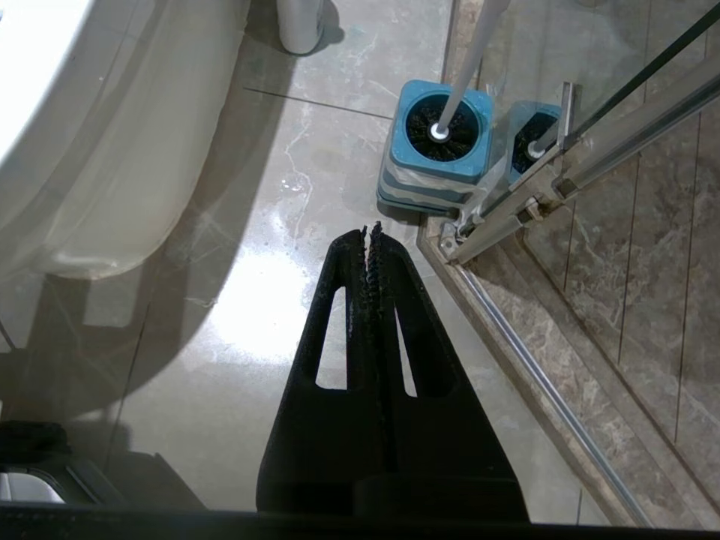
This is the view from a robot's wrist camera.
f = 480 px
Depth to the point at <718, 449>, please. Around 0.667 meters.
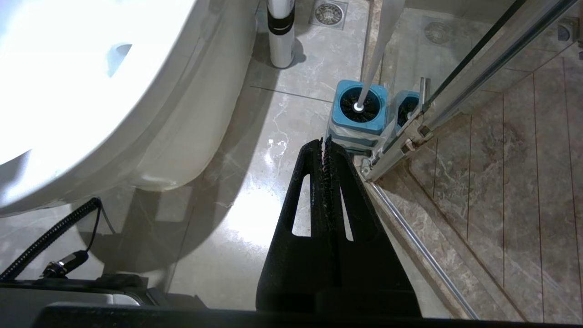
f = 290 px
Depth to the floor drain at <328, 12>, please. Around 0.858 meters.
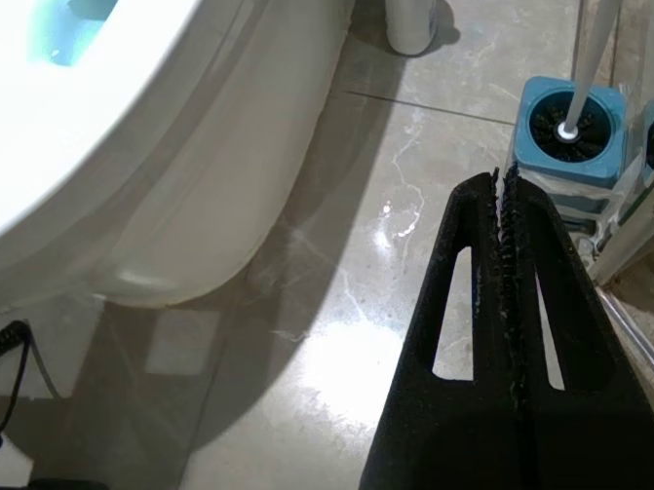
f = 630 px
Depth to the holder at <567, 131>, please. Around 0.567 meters.
